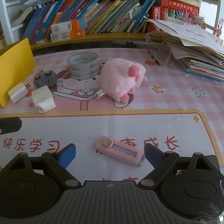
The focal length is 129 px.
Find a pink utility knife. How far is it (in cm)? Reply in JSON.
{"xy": [119, 151], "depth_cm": 17.5}
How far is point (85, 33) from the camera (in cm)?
45.5
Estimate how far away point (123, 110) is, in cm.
24.2
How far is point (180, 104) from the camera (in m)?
0.252
